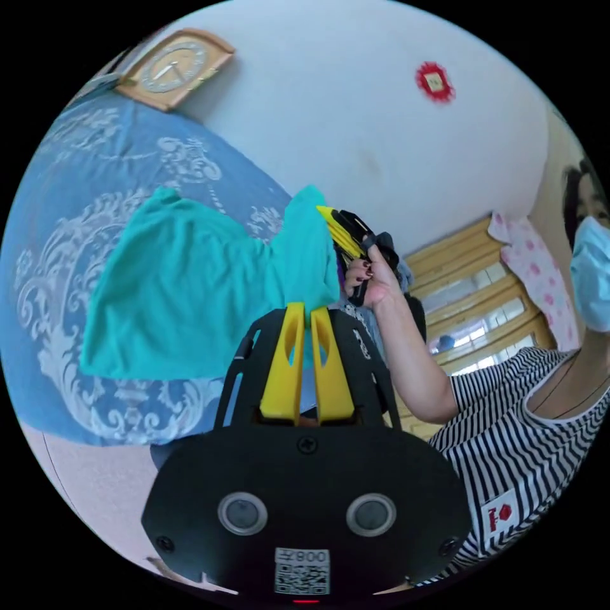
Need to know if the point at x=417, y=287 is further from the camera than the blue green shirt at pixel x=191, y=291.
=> Yes
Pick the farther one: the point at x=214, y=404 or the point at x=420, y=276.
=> The point at x=420, y=276
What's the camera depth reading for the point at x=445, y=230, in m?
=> Around 1.99 m
